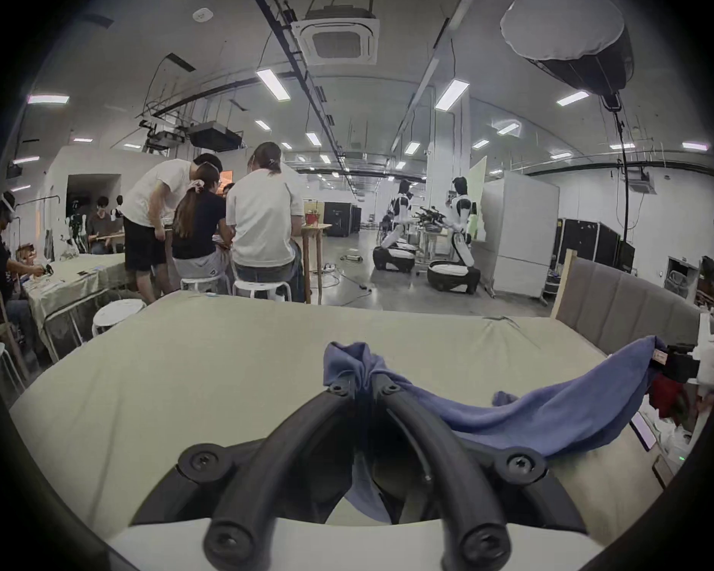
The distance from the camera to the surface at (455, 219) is two hundred forty-seven centimetres.
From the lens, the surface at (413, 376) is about forty-nine centimetres away.
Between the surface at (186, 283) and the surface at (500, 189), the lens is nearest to the surface at (186, 283).
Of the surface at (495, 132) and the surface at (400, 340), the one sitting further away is the surface at (495, 132).
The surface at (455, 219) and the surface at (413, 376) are two hundred fifty-one centimetres apart.
